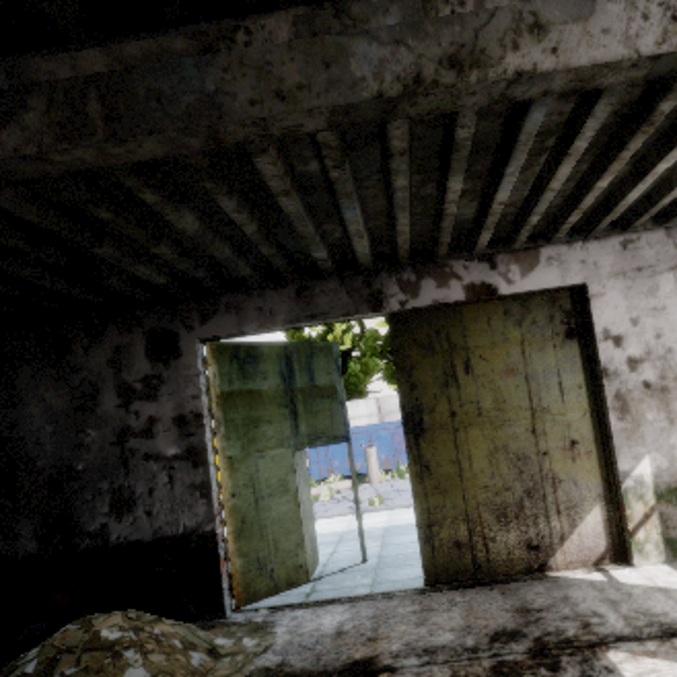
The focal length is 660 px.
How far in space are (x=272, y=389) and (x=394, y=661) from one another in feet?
16.3

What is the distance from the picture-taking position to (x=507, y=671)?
579cm

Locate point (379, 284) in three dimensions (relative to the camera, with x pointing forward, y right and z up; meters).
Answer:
(9.30, 0.61, 0.74)

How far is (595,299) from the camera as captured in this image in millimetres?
8943

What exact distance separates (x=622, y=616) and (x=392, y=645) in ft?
8.10

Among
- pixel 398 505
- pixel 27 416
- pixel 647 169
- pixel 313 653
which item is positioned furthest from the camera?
pixel 398 505

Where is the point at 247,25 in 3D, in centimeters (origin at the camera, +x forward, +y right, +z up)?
(313, -41, 144)

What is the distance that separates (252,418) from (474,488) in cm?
349

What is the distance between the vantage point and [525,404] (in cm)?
916

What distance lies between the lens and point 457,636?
689 cm

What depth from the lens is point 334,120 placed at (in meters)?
3.39

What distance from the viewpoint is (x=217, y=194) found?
18.9 ft

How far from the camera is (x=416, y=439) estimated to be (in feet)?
30.4

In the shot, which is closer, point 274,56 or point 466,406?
point 274,56

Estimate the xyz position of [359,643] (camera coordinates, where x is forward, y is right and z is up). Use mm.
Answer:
(7175, 247, -3380)

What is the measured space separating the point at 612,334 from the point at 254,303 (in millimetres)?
5009

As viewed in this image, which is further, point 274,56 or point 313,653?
point 313,653

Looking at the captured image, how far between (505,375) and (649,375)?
1923 millimetres

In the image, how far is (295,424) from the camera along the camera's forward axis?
1067 centimetres

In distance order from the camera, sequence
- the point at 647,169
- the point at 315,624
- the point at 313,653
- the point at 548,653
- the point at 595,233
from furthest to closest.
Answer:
the point at 595,233 → the point at 315,624 → the point at 313,653 → the point at 647,169 → the point at 548,653

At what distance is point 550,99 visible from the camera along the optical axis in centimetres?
470

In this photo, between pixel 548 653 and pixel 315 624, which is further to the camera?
pixel 315 624

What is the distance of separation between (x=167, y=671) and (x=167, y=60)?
584 cm
